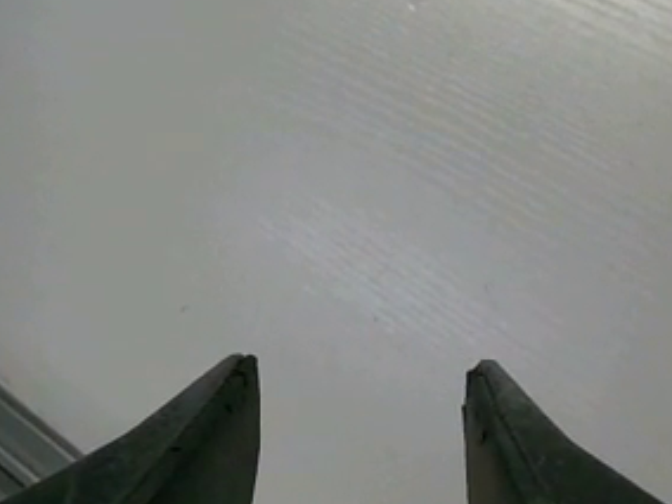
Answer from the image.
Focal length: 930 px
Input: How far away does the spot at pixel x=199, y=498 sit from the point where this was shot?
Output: about 11.0 centimeters
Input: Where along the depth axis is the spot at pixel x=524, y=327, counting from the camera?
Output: about 34.1 centimeters
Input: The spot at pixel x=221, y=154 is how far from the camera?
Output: about 40.1 centimeters
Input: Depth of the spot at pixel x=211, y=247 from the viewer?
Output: about 41.4 centimeters
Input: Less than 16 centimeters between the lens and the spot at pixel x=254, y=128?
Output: nope
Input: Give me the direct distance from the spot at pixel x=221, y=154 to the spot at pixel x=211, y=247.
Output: about 4.2 centimeters
